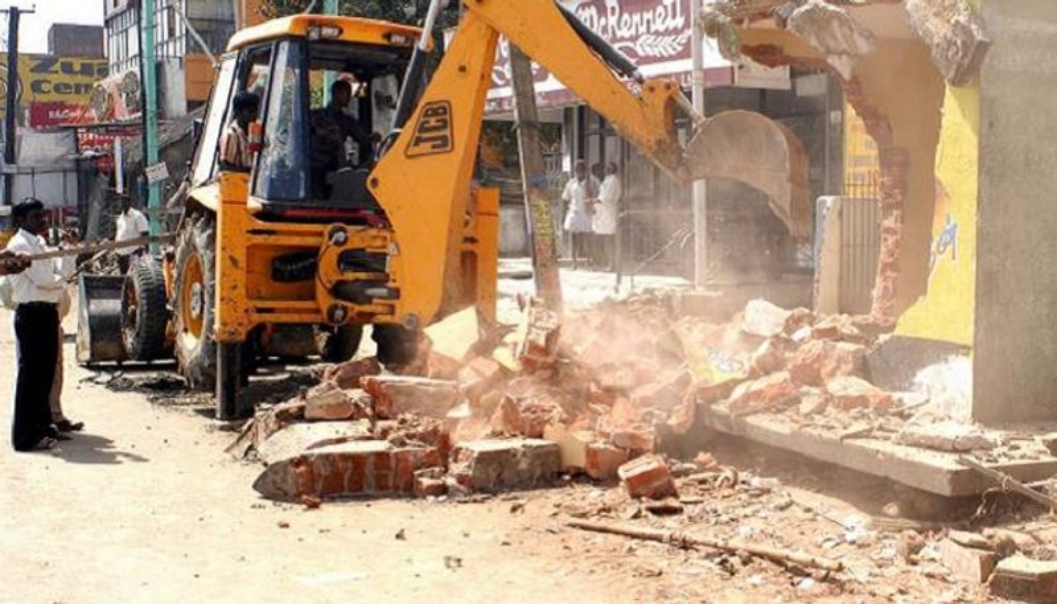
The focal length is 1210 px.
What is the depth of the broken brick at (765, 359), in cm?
786.7
